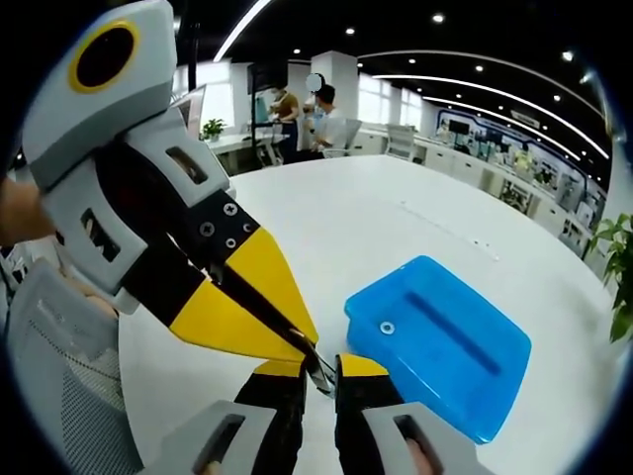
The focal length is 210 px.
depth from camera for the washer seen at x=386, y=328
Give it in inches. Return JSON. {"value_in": 7.9}
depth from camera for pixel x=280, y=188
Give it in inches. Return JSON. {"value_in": 20.7}
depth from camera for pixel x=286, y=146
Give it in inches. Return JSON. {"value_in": 83.0}
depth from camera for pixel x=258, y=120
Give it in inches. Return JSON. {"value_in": 60.7}
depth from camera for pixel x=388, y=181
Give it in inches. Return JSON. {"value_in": 23.7}
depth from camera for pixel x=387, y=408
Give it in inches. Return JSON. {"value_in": 2.1}
